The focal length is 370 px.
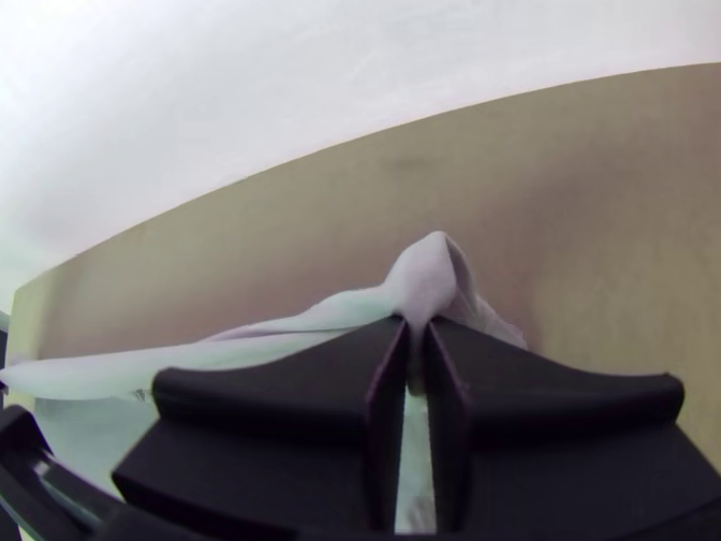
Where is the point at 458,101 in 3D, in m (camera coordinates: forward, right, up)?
(0.256, 0.074, 0.130)

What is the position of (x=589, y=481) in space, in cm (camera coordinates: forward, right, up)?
(3.1, 2.4, -2.5)

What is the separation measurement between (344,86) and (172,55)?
0.141 meters

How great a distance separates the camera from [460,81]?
0.831ft

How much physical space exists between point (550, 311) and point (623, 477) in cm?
15.8

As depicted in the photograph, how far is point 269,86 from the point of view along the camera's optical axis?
0.254 meters

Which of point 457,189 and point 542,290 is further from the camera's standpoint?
point 457,189

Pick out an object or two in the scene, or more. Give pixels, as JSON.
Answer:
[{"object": "shirt", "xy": [427, 276]}]

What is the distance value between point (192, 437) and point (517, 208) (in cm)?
20.2

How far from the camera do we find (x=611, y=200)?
6.91 inches

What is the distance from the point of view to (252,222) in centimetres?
27.6

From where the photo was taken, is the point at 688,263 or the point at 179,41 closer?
the point at 688,263

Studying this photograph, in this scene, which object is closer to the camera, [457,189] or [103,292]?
[457,189]

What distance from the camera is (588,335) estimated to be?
6.28 inches

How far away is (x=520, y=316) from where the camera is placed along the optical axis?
178mm

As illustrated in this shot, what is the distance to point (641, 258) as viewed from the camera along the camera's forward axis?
0.519ft

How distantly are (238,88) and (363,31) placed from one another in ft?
0.350

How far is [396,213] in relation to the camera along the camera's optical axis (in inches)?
9.03
